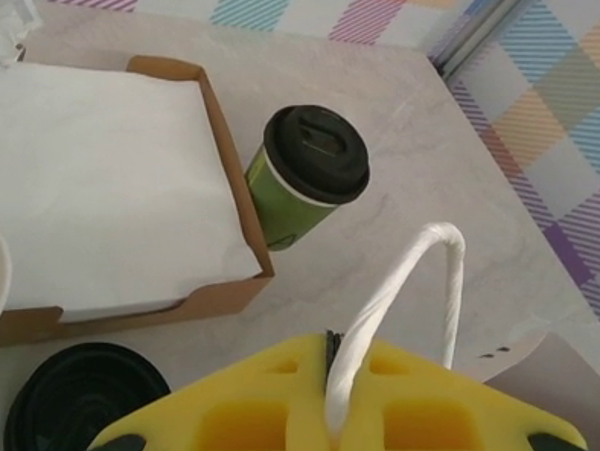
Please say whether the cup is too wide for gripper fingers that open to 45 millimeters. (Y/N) Y
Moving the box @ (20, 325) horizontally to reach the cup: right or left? right
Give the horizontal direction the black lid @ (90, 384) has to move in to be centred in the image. right
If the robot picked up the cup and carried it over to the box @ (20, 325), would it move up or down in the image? down
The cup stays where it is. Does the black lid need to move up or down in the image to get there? up
